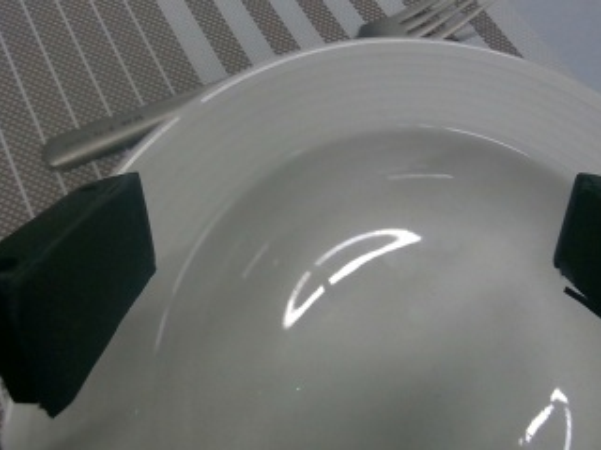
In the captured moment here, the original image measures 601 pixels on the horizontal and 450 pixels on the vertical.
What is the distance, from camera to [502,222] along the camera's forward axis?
139 mm

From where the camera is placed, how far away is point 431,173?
0.456 feet

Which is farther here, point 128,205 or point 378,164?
point 378,164

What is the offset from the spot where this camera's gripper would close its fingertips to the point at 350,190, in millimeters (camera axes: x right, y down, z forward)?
(5, -7, 31)

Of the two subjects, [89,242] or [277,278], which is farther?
[277,278]

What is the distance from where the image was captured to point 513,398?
0.407 ft

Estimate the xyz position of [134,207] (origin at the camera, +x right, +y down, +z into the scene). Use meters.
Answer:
(-0.032, -0.004, 0.082)

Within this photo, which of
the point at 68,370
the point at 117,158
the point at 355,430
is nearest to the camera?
the point at 68,370

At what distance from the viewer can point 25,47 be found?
0.586 feet

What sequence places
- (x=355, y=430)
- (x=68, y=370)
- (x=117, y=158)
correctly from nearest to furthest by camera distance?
1. (x=68, y=370)
2. (x=355, y=430)
3. (x=117, y=158)

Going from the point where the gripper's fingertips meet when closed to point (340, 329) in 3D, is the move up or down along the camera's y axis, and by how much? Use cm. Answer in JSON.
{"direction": "down", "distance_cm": 3.8}

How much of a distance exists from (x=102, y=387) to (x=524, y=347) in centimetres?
12.6

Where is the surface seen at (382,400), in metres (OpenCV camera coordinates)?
(0.025, 0.054, 0.124)

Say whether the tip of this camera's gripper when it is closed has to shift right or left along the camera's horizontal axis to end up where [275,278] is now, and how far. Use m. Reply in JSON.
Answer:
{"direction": "left", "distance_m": 0.020}

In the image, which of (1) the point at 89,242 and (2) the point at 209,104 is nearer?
(1) the point at 89,242

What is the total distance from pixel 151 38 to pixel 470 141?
0.141 metres

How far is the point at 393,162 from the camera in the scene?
13.8cm

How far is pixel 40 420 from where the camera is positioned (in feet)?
0.319

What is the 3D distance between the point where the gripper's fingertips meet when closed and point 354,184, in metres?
0.033

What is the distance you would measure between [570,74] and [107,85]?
19.9cm

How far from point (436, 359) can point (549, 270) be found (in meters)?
0.051

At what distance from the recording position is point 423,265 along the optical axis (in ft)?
0.451

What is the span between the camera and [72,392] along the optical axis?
0.218 ft

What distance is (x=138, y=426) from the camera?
103 mm

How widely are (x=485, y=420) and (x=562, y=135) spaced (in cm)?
9.7

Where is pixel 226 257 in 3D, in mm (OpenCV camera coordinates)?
(-22, 10, 126)

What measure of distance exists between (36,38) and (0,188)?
0.070 metres
